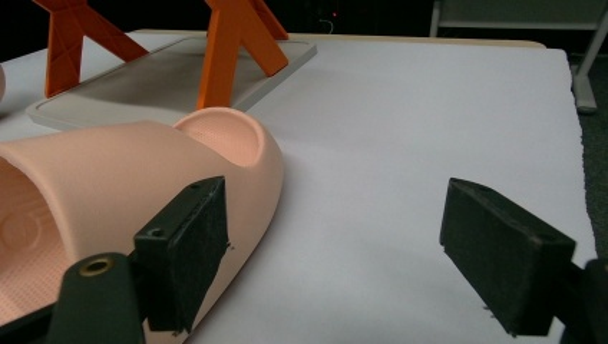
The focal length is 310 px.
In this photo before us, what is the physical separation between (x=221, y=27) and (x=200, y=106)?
65 mm

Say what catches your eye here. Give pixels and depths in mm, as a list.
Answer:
- flat slipper (135, 181): 123 mm

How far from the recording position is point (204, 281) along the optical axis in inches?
3.14

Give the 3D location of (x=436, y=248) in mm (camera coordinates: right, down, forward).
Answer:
(67, 39, 157)

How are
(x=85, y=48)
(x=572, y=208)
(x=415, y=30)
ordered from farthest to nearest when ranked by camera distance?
(x=415, y=30), (x=85, y=48), (x=572, y=208)

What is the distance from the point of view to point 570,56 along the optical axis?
1807 mm

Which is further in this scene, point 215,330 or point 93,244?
point 215,330

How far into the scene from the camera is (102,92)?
1.164 feet

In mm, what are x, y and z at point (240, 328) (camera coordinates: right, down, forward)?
(-28, 69, 136)

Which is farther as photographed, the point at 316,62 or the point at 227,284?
the point at 316,62

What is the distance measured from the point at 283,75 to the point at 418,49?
166 millimetres

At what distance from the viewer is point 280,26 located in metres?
0.422

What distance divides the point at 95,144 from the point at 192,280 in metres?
0.088

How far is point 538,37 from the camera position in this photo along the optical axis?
1.821 meters

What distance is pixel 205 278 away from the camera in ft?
0.267

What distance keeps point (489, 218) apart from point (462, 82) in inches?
10.26

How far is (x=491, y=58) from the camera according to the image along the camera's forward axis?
33.0 cm

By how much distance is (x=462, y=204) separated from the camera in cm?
8.6
